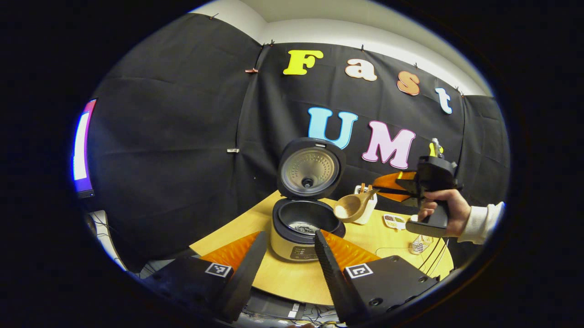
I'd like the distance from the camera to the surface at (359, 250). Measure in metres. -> Seen from the camera, the surface at (359, 250) lies at a depth of 0.092 m.
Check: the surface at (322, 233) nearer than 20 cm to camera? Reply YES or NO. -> YES
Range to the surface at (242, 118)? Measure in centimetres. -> The surface at (242, 118) has a depth from the camera of 99.6 cm.
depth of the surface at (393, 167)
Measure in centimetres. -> The surface at (393, 167) lies at roughly 84.5 cm from the camera.
